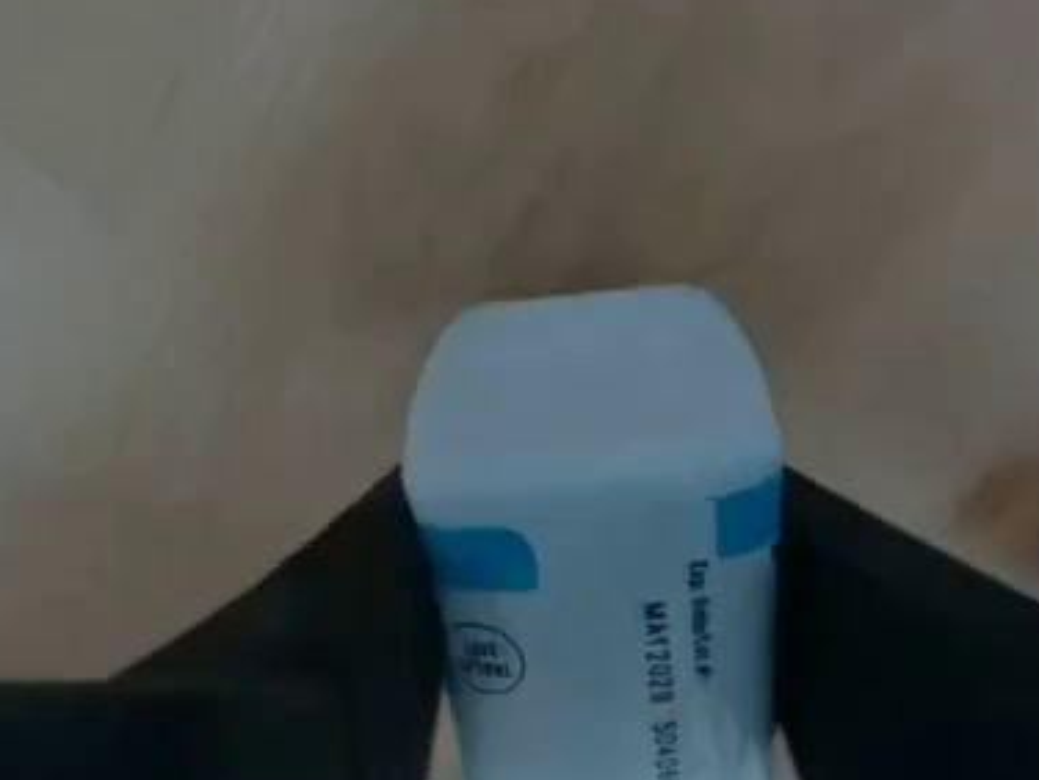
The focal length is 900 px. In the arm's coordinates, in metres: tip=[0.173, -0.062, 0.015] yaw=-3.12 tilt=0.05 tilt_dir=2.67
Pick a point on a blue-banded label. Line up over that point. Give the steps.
Blue-banded label: pixel (587, 526)
Spot straight below the gripper: (596, 499)
Error right in the picture ≈ -0.005 m
Error up in the picture ≈ 0.013 m (measured in the arm's xy plane; from this camera angle, the point appears below the landing spot)
Picture right, in the arm's axes = (cos(yaw), sin(yaw)) = (cos(-3.12), sin(-3.12)) = (-1.000, -0.022)
Picture up, in the arm's axes = (-sin(yaw), cos(yaw)) = (0.022, -1.000)
Move = error right * picture right + error up * picture up = -0.005 * (-1.000, -0.022) + 0.013 * (0.022, -1.000) = (0.005, -0.013) m
Goal = tip + move = (0.173, -0.062) + (0.005, -0.013) = (0.178, -0.075) m
Length of the move = sqrt(0.005^2 + (-0.013)^2) = 0.014 m
Lined up before moving (within 0.02 m)? 0.014 < 0.02, so yes
